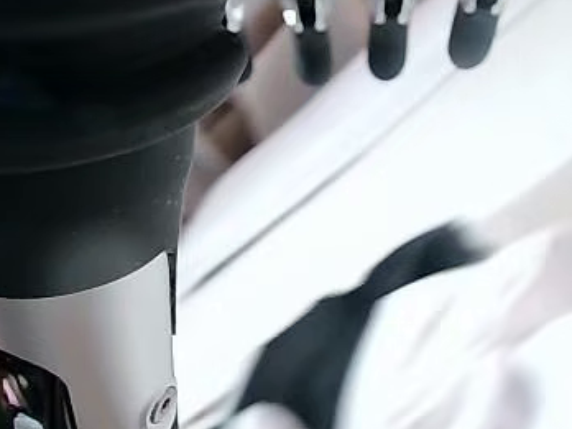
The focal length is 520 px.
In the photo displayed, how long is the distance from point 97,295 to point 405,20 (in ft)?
0.462

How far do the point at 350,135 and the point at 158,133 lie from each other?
71.8 centimetres

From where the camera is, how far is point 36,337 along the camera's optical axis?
3.40 inches

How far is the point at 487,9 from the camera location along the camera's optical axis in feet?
0.520

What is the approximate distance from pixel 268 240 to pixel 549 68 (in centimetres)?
40.5

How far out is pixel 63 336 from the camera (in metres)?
0.087

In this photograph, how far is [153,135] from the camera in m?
0.067

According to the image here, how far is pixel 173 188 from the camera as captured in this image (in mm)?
81

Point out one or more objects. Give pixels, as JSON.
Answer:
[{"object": "black garment", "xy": [311, 359]}]

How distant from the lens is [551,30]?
55.9 cm

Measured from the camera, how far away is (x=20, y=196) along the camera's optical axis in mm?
70

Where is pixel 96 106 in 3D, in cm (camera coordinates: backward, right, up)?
(-6.2, -2.2, 1.3)

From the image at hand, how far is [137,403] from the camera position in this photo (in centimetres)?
10.0

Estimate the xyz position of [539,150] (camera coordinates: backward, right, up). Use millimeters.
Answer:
(-433, 217, 55)
